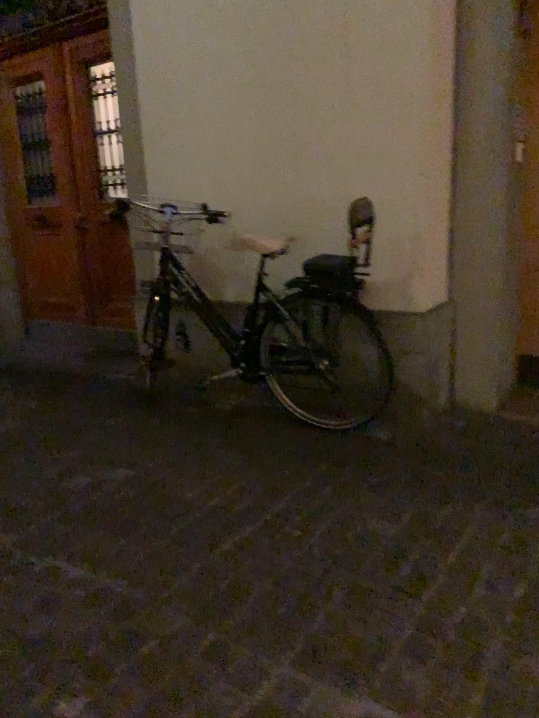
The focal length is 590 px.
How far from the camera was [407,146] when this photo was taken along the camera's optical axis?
2.56 meters

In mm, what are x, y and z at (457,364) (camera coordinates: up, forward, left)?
(-68, 2967, -945)

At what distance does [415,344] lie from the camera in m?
2.89

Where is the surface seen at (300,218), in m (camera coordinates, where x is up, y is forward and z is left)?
(0.65, 2.93, -0.16)

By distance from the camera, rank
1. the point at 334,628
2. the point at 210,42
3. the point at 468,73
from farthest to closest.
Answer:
the point at 210,42, the point at 468,73, the point at 334,628

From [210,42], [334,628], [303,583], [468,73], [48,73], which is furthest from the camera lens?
[48,73]

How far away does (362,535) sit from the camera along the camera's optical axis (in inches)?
80.0

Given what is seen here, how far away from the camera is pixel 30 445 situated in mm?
2834

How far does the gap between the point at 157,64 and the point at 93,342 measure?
207 centimetres

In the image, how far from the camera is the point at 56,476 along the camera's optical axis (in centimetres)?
252

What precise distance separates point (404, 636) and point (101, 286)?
3379 mm

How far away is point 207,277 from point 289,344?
2.09ft

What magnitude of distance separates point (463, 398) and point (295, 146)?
1503mm

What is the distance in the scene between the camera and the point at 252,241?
2.69m

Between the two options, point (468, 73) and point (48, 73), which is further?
point (48, 73)

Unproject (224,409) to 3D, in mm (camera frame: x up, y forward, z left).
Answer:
(-316, 3209, 236)

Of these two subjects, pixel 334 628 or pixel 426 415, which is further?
pixel 426 415

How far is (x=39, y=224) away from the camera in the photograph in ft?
15.1

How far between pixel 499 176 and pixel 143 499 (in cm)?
218

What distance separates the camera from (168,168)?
3.33 m

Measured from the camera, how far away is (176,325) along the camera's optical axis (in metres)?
3.59

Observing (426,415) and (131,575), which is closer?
(131,575)

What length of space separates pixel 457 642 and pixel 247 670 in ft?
1.82
